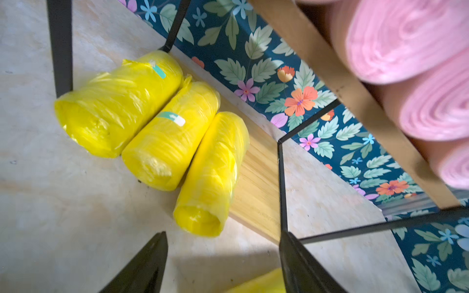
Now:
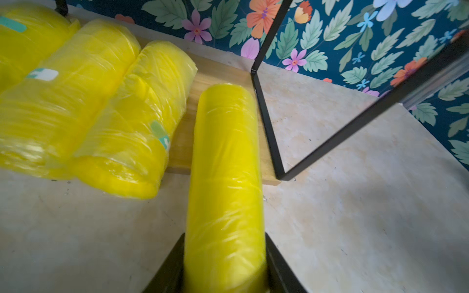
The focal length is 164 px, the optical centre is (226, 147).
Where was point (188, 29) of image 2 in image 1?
[240, 88]
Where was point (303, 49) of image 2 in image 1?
[318, 137]
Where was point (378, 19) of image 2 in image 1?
[378, 141]
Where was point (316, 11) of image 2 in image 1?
[336, 117]
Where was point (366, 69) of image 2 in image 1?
[360, 171]
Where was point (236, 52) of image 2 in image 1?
[267, 117]
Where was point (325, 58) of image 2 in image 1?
[332, 150]
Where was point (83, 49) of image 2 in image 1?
[197, 106]
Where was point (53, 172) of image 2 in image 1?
[157, 184]
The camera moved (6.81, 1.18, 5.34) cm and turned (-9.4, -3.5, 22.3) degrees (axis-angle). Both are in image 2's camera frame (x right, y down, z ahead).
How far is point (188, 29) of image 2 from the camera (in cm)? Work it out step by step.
Same point in image 1: (240, 88)
Lens distortion: small, but non-square pixels can throw off triangulation
Estimated depth ≈ 33.4 cm
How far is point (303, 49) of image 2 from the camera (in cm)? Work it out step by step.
Same point in image 1: (318, 137)
Lens distortion: small, but non-square pixels can throw off triangulation
Estimated depth ≈ 39.8 cm
